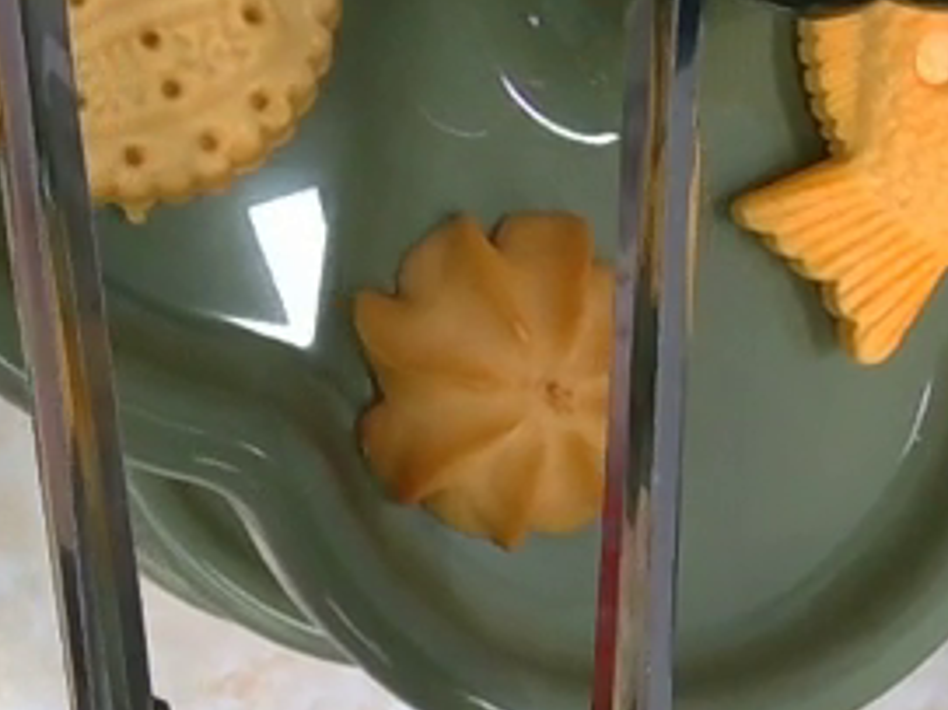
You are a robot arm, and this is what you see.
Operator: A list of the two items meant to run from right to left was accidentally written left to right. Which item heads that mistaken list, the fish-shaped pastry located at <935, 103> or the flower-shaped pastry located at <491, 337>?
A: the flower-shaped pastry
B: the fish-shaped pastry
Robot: A
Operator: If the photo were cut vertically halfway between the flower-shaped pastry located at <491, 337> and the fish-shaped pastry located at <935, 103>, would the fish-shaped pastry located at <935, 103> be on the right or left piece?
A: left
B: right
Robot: B
